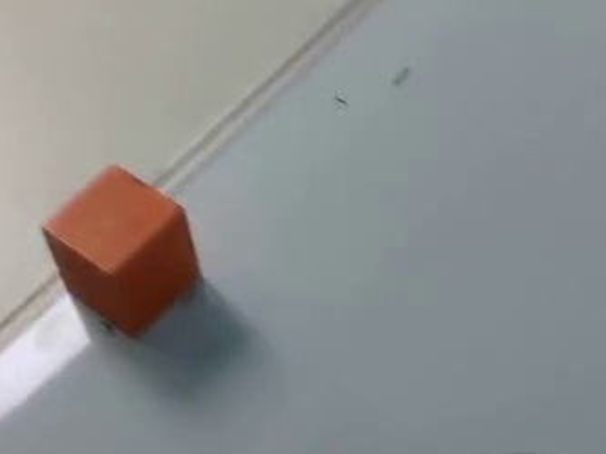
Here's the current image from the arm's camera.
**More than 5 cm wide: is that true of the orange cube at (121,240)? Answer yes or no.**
Yes.

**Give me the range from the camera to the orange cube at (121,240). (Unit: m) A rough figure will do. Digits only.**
0.51

